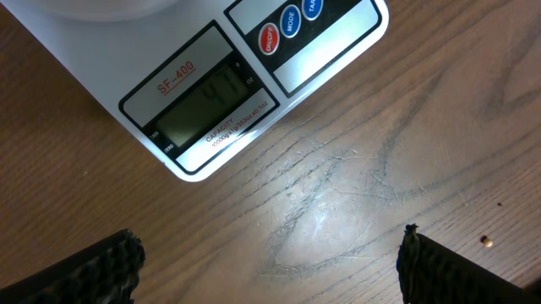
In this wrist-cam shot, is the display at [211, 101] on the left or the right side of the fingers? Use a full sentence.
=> Compared with the jaws, the display at [211, 101] is off to the left.
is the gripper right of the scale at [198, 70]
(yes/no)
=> Yes.
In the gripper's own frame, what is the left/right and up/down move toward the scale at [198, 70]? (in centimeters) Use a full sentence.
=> The gripper should go 4 cm to the left and 5 cm up.
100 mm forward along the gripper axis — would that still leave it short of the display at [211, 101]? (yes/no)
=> No.
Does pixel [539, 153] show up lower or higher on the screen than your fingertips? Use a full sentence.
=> In the frame, pixel [539, 153] appears higher than the fingertips.
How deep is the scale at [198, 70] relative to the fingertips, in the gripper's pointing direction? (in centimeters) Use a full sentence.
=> The approach-axis offset between the TCP and the scale at [198, 70] is 8 cm.
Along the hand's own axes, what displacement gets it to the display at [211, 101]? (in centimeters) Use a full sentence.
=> Shift 3 cm to the left, 3 cm up and 8 cm forward.
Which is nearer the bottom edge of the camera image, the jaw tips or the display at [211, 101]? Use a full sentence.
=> The jaw tips are nearer the bottom of the camera image than the display at [211, 101].
